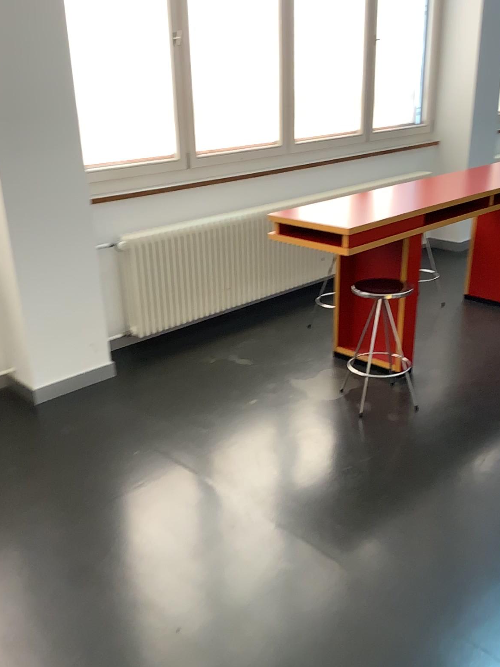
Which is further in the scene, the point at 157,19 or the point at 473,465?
the point at 157,19

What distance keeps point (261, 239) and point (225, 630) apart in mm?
2913

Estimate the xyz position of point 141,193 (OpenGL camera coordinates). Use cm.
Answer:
(-63, 81, -404)

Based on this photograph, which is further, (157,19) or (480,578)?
(157,19)

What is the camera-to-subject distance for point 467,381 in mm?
3571

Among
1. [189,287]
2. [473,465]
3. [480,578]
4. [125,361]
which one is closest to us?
[480,578]

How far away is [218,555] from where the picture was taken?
2.33 metres

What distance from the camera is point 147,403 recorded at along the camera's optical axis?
3.46 meters

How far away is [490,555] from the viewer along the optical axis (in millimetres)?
2283

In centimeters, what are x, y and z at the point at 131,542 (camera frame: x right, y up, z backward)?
(-42, -74, -241)

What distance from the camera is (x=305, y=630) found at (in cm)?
200

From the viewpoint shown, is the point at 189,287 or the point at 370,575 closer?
the point at 370,575

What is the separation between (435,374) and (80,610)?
7.50 feet

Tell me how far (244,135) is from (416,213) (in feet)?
5.44

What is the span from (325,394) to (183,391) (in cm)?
74

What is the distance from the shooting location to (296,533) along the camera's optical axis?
244 cm

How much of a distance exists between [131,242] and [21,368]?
0.94 m

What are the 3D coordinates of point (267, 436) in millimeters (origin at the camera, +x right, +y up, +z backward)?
(80, -469, -3121)

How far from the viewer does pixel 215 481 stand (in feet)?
9.11

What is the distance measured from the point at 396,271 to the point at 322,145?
185 centimetres

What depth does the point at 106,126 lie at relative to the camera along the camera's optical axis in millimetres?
3903

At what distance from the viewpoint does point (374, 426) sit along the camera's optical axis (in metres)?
3.17

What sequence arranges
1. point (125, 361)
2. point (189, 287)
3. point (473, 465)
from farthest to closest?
point (189, 287) > point (125, 361) > point (473, 465)
